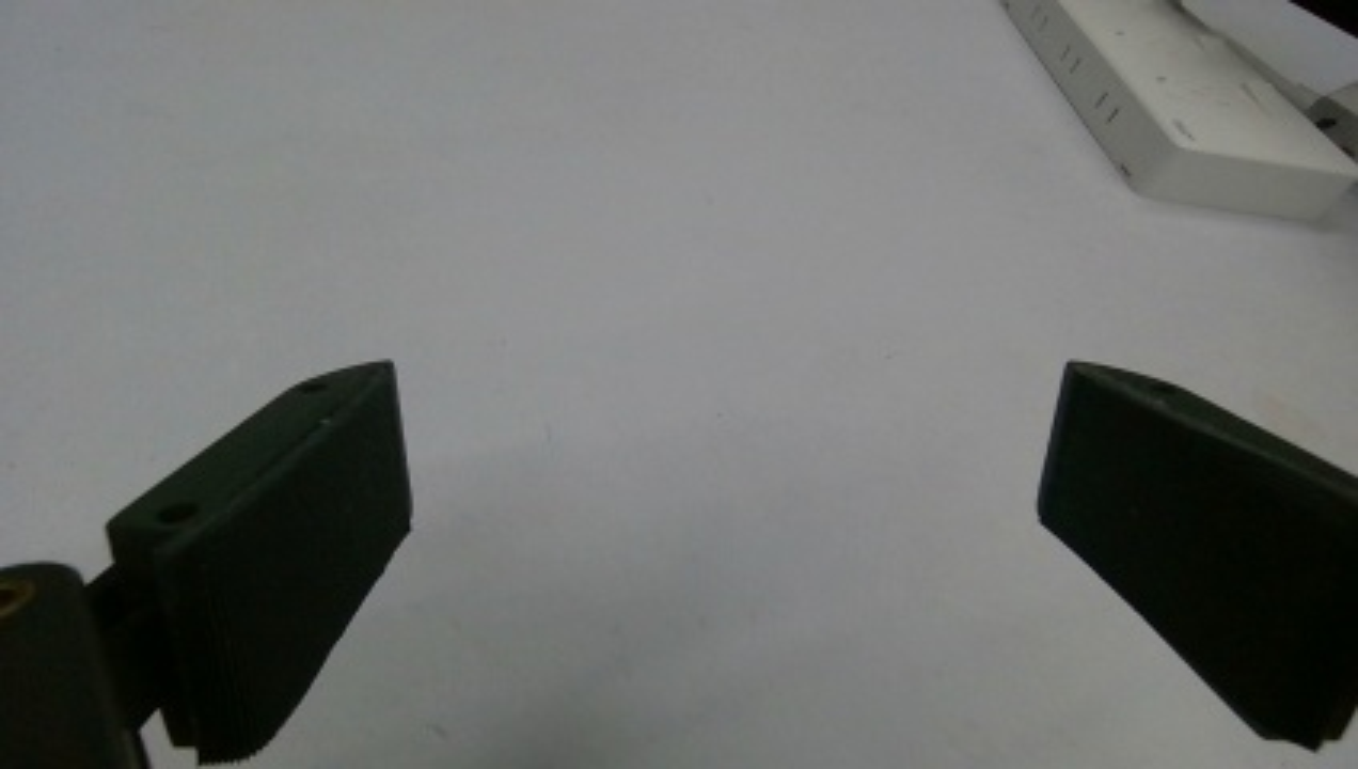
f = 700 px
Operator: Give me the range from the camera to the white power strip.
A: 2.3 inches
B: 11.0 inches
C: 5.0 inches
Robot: B
